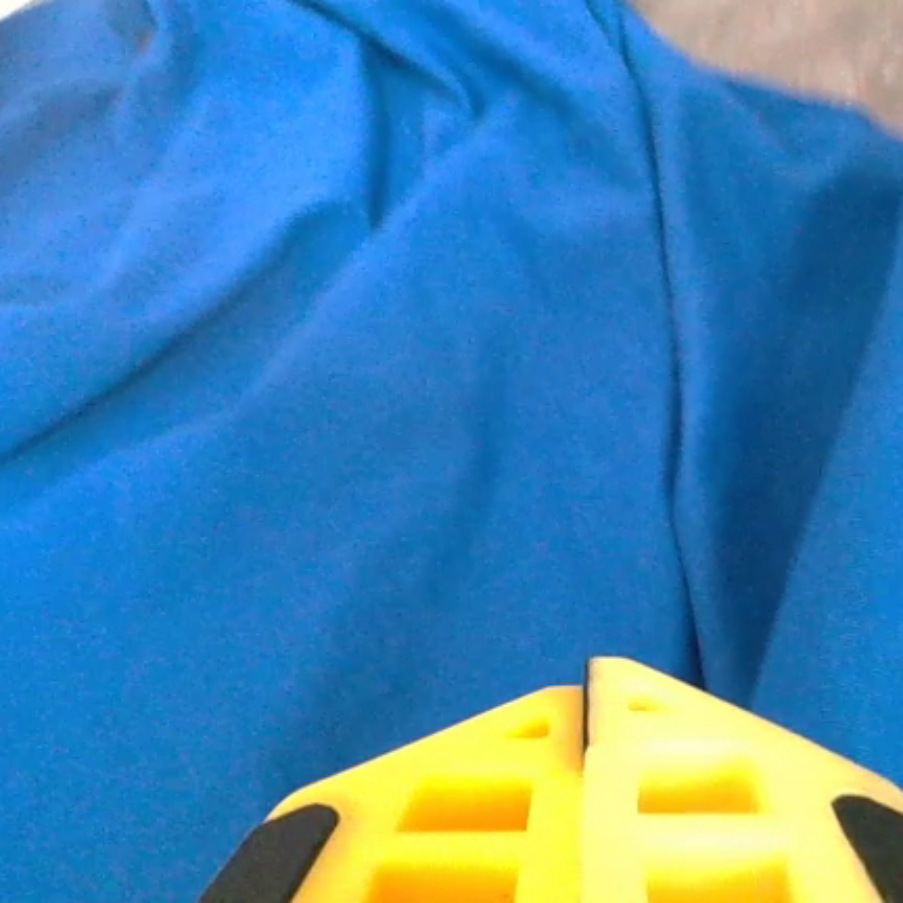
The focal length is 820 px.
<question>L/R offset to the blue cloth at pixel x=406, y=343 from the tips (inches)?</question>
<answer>Left 2.1 in</answer>
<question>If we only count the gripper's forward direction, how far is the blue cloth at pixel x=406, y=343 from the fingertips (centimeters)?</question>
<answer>16.0 cm</answer>
